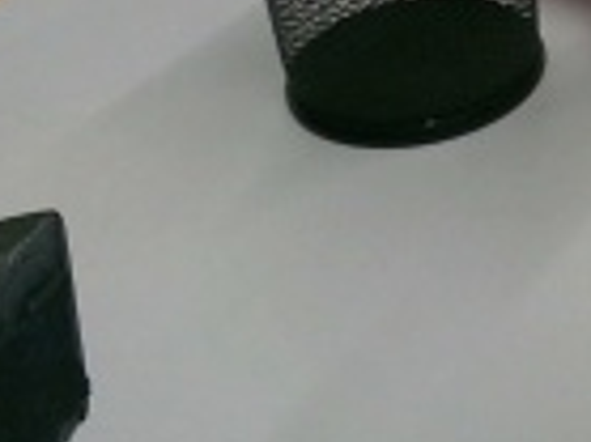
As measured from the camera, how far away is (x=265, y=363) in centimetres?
20.9

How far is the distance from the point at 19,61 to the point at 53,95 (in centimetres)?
3.9

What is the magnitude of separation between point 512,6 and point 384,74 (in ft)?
0.13

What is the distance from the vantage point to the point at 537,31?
27.6cm

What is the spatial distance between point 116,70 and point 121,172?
2.73 inches

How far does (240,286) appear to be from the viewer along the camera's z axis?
0.763 ft

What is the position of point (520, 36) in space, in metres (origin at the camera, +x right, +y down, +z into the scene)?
(0.066, -0.053, 0.266)

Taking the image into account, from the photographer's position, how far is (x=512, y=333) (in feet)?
0.65

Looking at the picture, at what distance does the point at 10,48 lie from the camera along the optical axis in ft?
1.25

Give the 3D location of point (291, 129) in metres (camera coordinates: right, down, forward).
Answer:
(0.000, -0.028, 0.288)

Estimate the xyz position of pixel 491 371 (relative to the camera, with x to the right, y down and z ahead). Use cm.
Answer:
(4.2, 3.2, 19.1)

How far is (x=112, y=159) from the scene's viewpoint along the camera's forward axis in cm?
29.7

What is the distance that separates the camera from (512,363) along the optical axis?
192 millimetres

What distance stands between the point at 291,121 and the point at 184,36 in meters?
0.09

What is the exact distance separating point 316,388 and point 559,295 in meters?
0.06

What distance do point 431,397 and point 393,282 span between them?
0.04 metres

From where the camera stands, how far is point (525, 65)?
0.27 m

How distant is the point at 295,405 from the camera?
197mm
